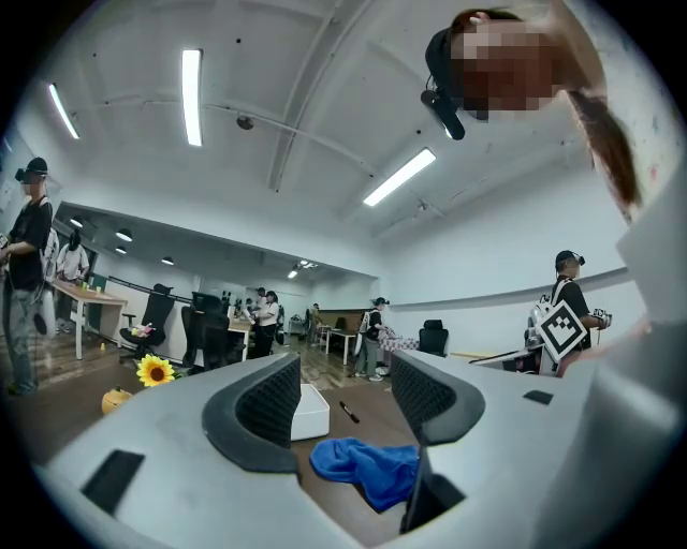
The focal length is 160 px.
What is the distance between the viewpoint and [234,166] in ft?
7.58

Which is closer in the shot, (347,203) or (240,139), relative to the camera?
(240,139)

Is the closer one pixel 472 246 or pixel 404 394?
pixel 404 394

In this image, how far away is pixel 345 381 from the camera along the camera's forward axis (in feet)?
8.03

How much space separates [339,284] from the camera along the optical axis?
5.39m

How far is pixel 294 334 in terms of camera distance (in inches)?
213.47

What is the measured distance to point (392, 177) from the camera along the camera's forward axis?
1818mm

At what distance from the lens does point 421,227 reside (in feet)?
10.02

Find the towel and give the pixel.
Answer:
(365, 468)

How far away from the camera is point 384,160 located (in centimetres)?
217.3

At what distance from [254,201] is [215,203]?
70.1 cm

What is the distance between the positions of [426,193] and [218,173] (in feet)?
12.26

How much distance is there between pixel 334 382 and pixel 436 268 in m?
2.61

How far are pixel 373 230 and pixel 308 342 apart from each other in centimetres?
422.8

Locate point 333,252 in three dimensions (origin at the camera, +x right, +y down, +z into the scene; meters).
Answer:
(-0.276, -0.446, 3.239)

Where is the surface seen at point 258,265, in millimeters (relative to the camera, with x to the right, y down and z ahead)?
(-2880, -298, 4870)

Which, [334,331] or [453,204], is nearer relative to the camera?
[453,204]

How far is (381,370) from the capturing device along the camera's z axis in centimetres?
278.9
